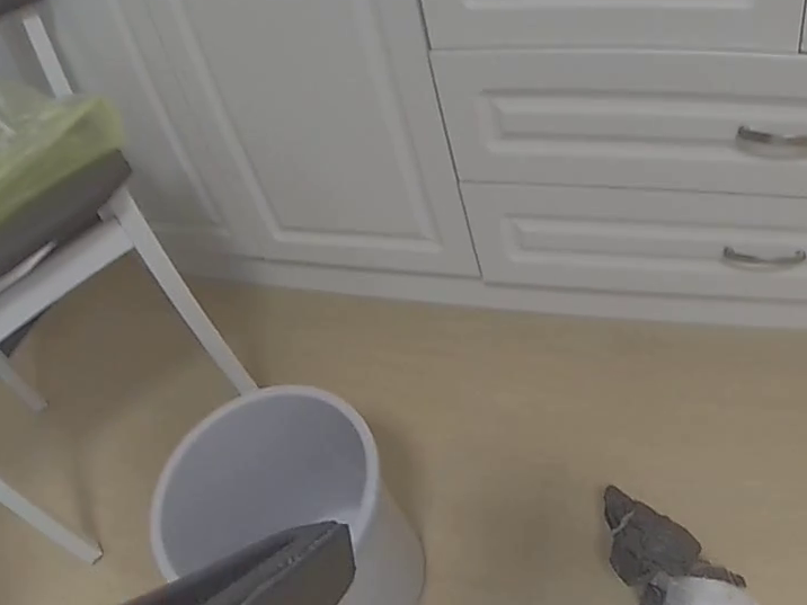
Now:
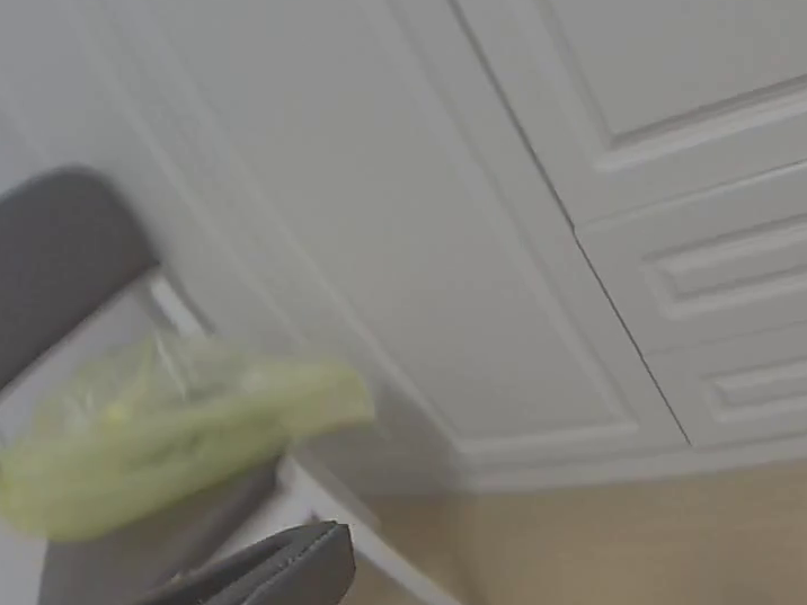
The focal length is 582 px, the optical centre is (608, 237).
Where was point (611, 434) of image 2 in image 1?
[416, 251]
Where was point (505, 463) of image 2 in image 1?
[315, 262]
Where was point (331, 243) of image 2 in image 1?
[211, 11]
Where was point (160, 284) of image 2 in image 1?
[33, 19]
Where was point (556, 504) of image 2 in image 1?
[352, 310]
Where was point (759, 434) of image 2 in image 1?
[542, 281]
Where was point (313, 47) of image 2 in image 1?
out of view
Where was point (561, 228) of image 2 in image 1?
[419, 46]
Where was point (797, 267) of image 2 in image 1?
[605, 136]
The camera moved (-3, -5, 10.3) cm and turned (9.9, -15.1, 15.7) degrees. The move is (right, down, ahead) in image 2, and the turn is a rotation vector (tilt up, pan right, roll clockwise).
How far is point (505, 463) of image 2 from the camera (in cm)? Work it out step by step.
Same point in image 1: (315, 262)
Lens distortion: too large to triangulate
Estimated depth ≈ 86.0 cm
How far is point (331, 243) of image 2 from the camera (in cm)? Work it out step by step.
Same point in image 1: (211, 11)
Lens distortion: too large to triangulate
Estimated depth ≈ 64.5 cm
